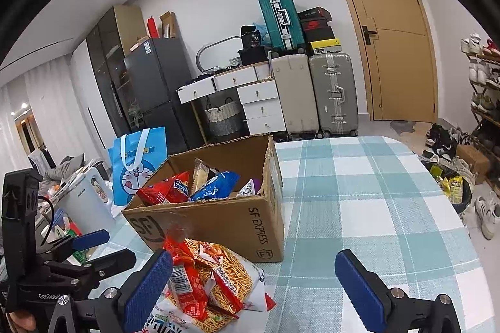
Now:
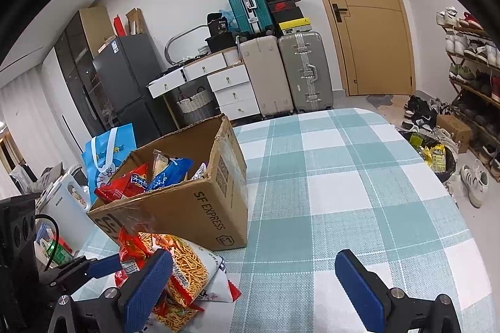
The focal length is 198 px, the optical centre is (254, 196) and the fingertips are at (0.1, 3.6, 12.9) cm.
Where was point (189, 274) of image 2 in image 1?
[237, 283]
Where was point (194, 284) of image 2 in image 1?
[241, 292]
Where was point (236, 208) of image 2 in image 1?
[279, 224]
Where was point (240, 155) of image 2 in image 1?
[279, 174]
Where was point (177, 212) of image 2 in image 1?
[226, 223]
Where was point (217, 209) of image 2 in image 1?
[266, 225]
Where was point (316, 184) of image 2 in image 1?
[347, 209]
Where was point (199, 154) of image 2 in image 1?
[245, 170]
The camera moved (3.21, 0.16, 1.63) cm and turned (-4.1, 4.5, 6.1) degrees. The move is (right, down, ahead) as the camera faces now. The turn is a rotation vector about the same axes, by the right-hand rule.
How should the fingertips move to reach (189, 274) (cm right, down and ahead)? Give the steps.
In image 1: (237, 283)
Lens distortion: too large to triangulate
Depth ≈ 14.2 cm
Right of the camera ≈ -5.1 cm
Down from the camera ≈ 6.2 cm
From the fingertips = (right, down, depth) − fingertips = (-5.1, 6.2, 14.2) − (0.1, 3.6, 12.9) = (-5.2, 2.6, 1.3) cm
Between the fingers? no
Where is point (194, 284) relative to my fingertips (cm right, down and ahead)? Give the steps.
In image 1: (241, 292)
Lens distortion: too large to triangulate
Depth ≈ 13.7 cm
Right of the camera ≈ -4.6 cm
Down from the camera ≈ 6.8 cm
From the fingertips = (right, down, depth) − fingertips = (-4.6, 6.8, 13.7) − (0.1, 3.6, 12.9) = (-4.7, 3.2, 0.8) cm
Between the fingers? no
